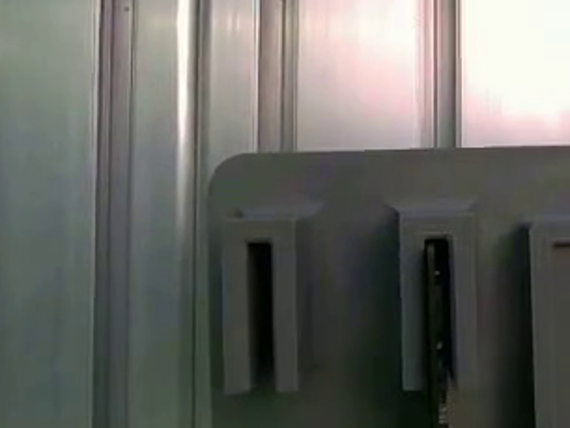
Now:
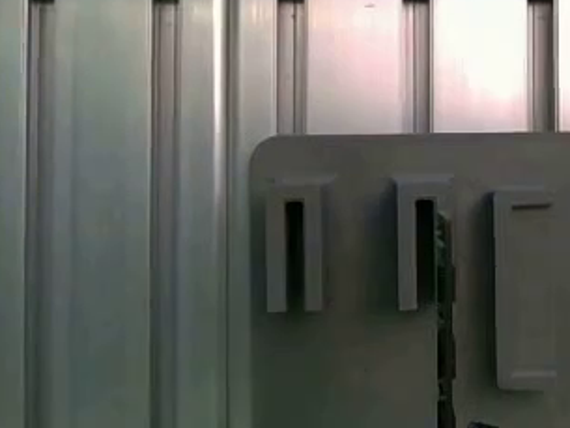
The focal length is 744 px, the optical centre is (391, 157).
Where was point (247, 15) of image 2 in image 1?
out of view
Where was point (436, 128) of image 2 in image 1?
[463, 140]
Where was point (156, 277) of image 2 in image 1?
[101, 331]
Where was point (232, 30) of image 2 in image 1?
[202, 15]
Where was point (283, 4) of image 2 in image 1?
out of view
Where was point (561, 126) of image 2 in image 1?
out of view
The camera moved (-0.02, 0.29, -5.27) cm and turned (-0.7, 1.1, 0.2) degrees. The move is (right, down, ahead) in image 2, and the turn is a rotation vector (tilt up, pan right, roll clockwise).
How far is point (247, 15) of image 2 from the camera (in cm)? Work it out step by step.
In image 1: out of view, so can't triangulate
Estimated depth ≈ 23.3 cm
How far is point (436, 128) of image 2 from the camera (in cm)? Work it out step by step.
In image 1: (463, 140)
Lens distortion: small
With the camera's turn undone = (463, 140) rotated by (0.7, -1.1, -0.2) degrees = (449, 131)
Parallax in x = 449 - 436 = 13 px
Pixels from centre = 449 - 391 = 58 px
Depth = (focal length × move right - pixels from centre × move ahead) / parallax = (744 × (-0.02) - 58 × (-5.27)) / 13 = (-14.88 - (-305.66)) / 13 = 290.78 / 13 = 22.4 cm
